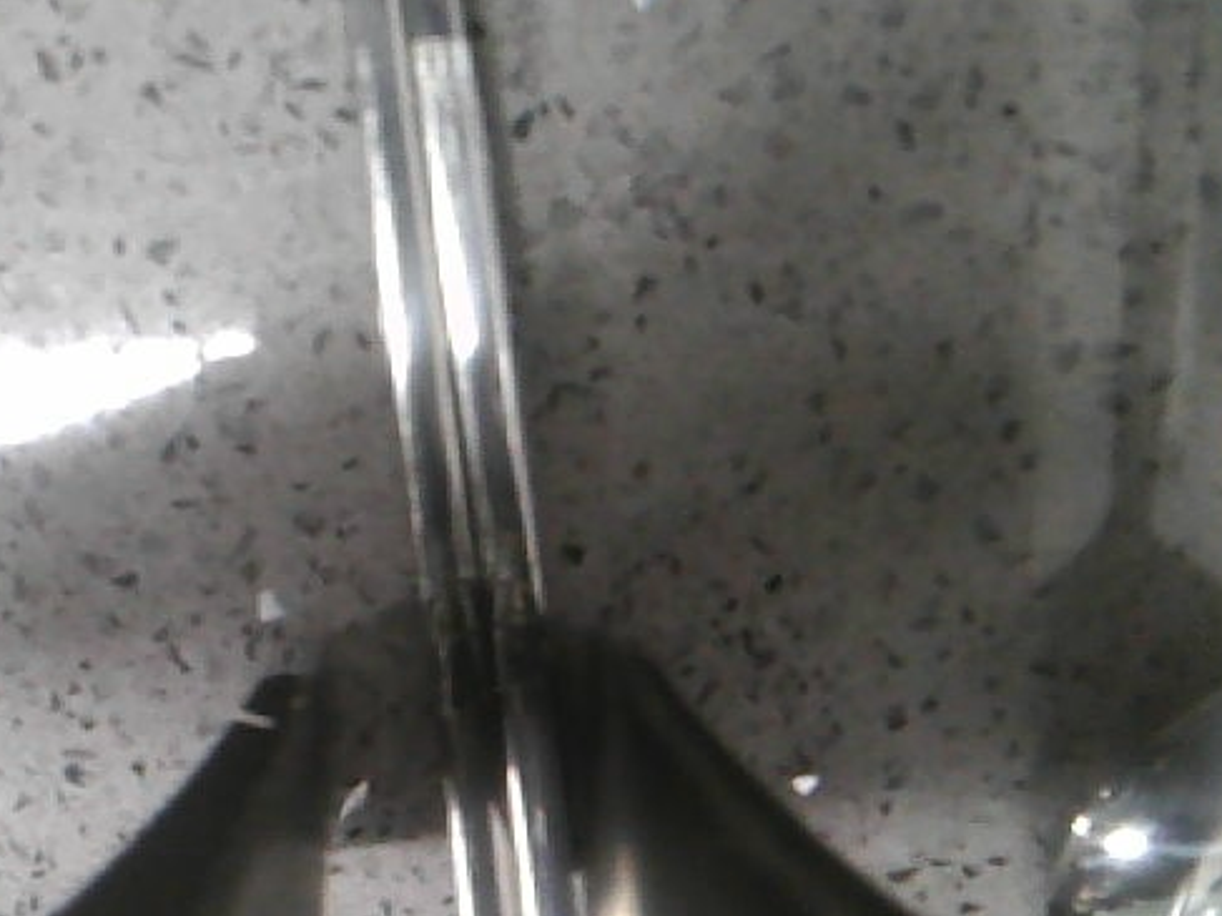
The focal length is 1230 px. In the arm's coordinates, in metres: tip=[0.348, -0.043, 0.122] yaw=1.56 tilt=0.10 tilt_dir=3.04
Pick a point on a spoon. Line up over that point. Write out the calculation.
Spoon: at (1150, 859)
Going straight down, the gripper lands at: (468, 711)
Error right in the picture: about 0.073 m
Error up in the picture: about -0.021 m
Picture right, in the arm's axes = (cos(yaw), sin(yaw)) = (cos(1.56), sin(1.56)) = (0.011, 1.000)
Picture up, in the arm's axes = (-sin(yaw), cos(yaw)) = (-1.000, 0.011)
Move = error right * picture right + error up * picture up = 0.073 * (0.011, 1.000) + (-0.021) * (-1.000, 0.011) = (0.022, 0.073) m
Target = tip + move = (0.348, -0.043) + (0.022, 0.073) = (0.370, 0.030) m
Length of the move = sqrt(0.022^2 + 0.073^2) = 0.076 m
Lined up before the move (within 0.02 m)? 0.076 >= 0.02, so no
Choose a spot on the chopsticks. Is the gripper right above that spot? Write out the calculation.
Chopsticks: at (447, 304)
Going straight down, the gripper lands at: (468, 711)
Error right in the picture: about -0.001 m
Error up in the picture: about 0.042 m
Picture right, in the arm's axes = (cos(yaw), sin(yaw)) = (cos(1.56), sin(1.56)) = (0.011, 1.000)
Picture up, in the arm's axes = (-sin(yaw), cos(yaw)) = (-1.000, 0.011)
Move = error right * picture right + error up * picture up = -0.001 * (0.011, 1.000) + 0.042 * (-1.000, 0.011) = (-0.042, -0.001) m
Target = tip + move = (0.348, -0.043) + (-0.042, -0.001) = (0.306, -0.044) m
Length of the move = sqrt((-0.042)^2 + (-0.001)^2) = 0.042 m
Lined up (within 0.02 m)? 0.042 >= 0.02, so no
